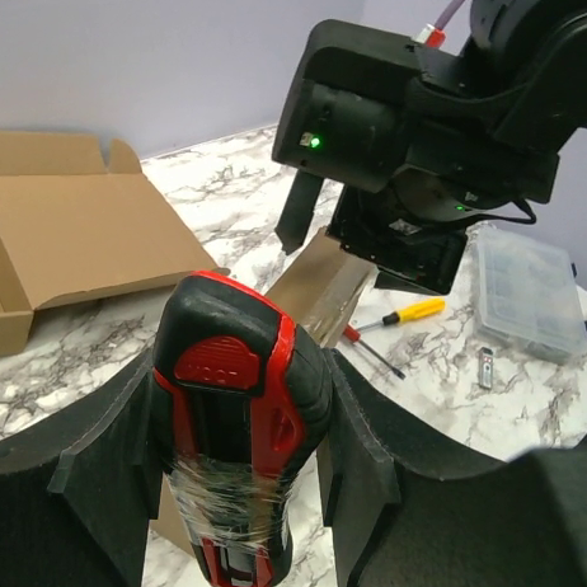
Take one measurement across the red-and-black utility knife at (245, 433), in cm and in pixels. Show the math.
Physical size ≈ 3.9 cm
Endpoints: (159, 433), (324, 433)
Size in the image = 324 − 159 = 165 px
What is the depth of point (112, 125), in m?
0.747
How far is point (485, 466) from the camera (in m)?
0.063
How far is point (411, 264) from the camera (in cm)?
35.5
